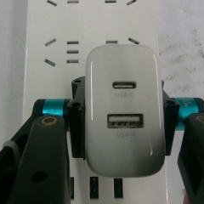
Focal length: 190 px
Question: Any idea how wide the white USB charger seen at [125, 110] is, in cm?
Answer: It measures about 3.5 cm.

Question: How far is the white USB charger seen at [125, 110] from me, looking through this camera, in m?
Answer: It's about 0.083 m away.

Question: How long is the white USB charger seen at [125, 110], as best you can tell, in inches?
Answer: around 2.4 in

